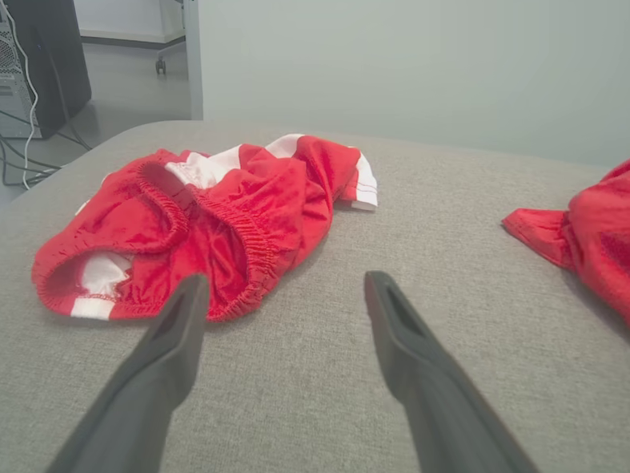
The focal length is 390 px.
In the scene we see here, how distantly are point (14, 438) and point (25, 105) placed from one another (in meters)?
1.312

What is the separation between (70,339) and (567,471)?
0.852 ft

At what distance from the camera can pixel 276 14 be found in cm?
69.0

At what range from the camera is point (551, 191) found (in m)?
0.392

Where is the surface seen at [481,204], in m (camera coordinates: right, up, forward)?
(0.144, 0.028, 0.353)

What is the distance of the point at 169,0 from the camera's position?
2107 mm

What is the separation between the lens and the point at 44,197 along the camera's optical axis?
13.22 inches

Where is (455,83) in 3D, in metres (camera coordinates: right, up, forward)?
(0.250, 0.274, 0.718)

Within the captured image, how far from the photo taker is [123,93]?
5.611ft

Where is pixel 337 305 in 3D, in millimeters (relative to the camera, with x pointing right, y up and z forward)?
(13, -42, 245)

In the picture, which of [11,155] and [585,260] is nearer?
[585,260]

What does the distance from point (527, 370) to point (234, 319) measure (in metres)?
0.165

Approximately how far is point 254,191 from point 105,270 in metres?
0.106

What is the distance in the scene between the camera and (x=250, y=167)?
0.297 m

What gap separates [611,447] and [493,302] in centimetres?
9.2

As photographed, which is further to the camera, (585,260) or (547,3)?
(547,3)

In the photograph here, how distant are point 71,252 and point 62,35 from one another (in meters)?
1.437

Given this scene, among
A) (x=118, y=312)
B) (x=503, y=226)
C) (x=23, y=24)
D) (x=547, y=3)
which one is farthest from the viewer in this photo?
(x=23, y=24)

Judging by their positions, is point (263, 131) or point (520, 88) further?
point (520, 88)

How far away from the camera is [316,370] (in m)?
0.212

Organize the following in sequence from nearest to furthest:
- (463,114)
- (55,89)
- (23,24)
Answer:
(463,114)
(23,24)
(55,89)

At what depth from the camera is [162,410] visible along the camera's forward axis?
2.87 inches

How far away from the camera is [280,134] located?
469 mm
